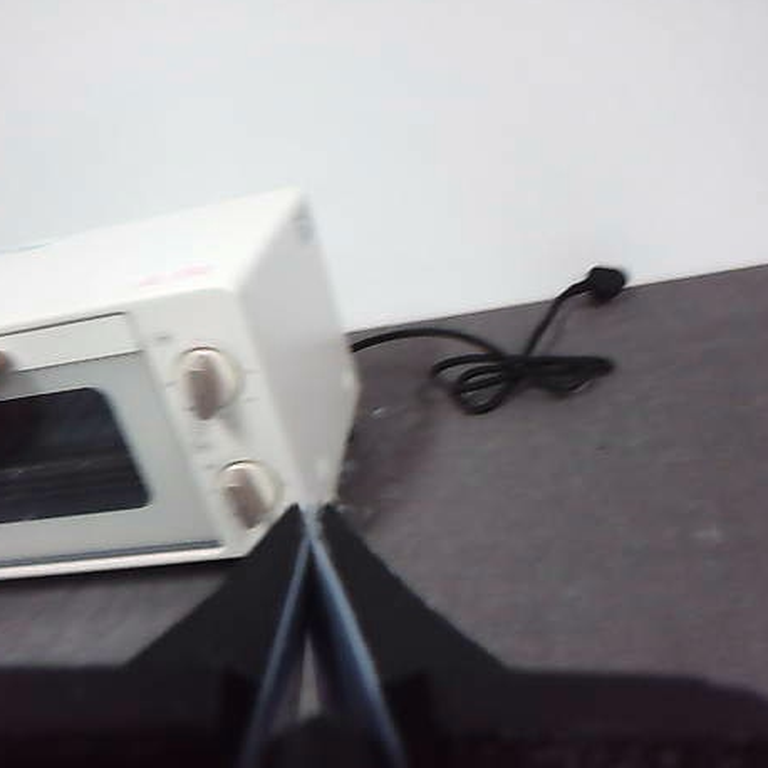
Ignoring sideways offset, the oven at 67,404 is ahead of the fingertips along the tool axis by 29.5 cm.
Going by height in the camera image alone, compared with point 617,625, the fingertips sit higher.
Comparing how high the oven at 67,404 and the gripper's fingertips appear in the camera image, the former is higher.
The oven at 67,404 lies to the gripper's left.
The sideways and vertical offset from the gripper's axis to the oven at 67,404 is 14.4 cm to the left and 10.5 cm down.
